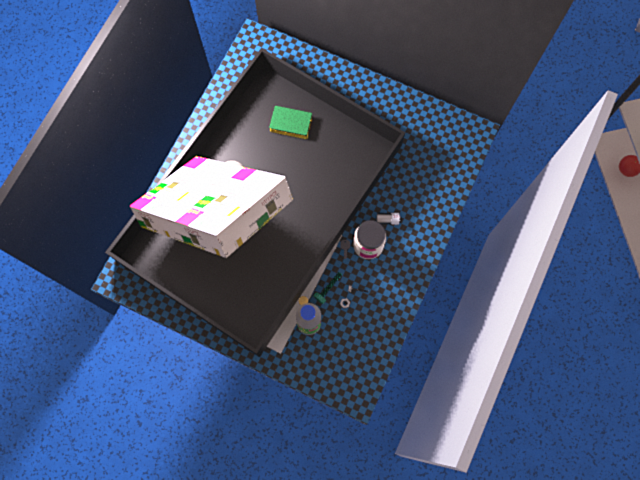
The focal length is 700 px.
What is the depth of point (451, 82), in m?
1.740
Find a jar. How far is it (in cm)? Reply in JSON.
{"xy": [369, 239], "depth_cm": 151.8}
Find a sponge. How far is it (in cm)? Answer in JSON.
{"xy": [290, 122], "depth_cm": 166.5}
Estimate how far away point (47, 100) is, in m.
2.556
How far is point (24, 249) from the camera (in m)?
1.605
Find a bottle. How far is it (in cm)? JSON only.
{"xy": [308, 318], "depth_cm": 142.3}
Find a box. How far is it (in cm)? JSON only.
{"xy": [212, 204], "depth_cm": 141.3}
